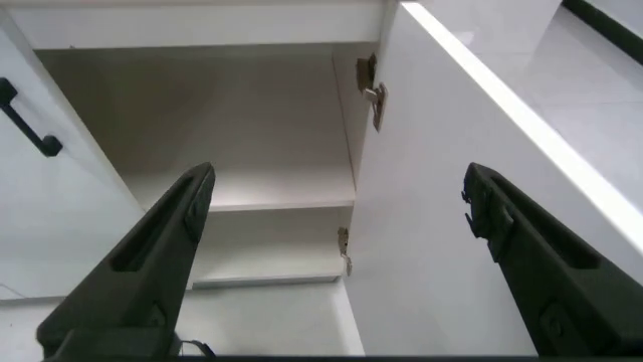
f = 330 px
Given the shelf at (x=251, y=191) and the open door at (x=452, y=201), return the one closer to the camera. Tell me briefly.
The open door is the nearer one.
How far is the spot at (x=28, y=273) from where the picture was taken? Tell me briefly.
67.2 centimeters.
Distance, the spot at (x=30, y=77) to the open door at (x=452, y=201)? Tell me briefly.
Close to 41.0 centimeters.
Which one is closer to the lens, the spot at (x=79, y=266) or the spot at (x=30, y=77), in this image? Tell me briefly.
Closer: the spot at (x=30, y=77)
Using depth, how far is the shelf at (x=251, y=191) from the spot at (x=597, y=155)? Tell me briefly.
Approximately 128.4 centimeters.
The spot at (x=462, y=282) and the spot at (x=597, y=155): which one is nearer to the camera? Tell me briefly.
It's the spot at (x=462, y=282).
